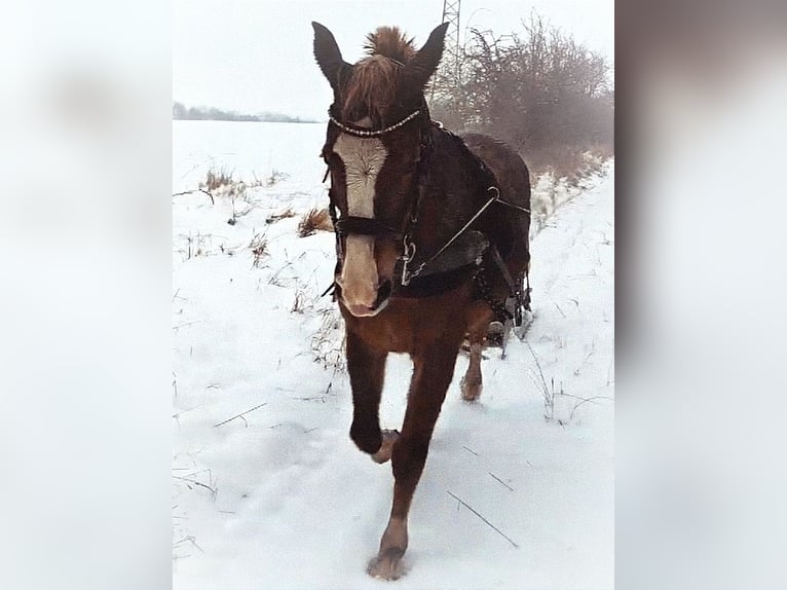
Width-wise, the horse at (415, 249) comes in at 2.0 ft.
